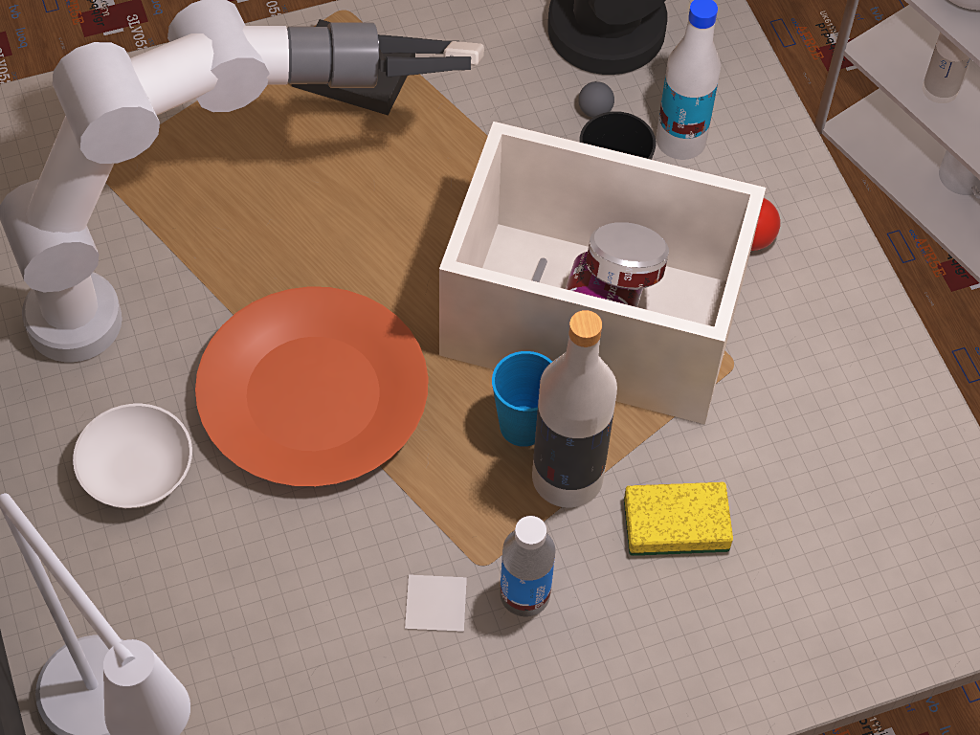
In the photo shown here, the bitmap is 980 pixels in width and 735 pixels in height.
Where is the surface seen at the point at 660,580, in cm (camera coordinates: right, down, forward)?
(17.6, 22.0, 201.8)

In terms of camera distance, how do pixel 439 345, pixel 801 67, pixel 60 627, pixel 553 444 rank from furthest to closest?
pixel 801 67 > pixel 439 345 > pixel 553 444 > pixel 60 627

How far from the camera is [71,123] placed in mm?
1870

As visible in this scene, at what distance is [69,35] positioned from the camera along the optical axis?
11.631ft

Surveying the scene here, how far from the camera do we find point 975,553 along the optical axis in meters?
2.04

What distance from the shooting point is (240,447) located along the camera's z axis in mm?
2068

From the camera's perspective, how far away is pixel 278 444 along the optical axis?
208.4cm

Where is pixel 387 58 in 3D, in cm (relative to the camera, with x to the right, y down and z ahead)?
(-10.5, -31.6, 200.5)

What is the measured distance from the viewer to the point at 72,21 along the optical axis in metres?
3.56

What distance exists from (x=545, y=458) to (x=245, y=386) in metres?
0.35

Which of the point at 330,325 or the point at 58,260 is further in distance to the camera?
the point at 330,325

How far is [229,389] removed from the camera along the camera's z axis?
83.14 inches

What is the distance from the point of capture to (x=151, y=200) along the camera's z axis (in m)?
2.25

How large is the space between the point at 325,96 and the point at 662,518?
2.238 ft

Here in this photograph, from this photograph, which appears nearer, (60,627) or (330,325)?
(60,627)

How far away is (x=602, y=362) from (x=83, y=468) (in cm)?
56.8

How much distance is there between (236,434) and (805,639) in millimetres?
631
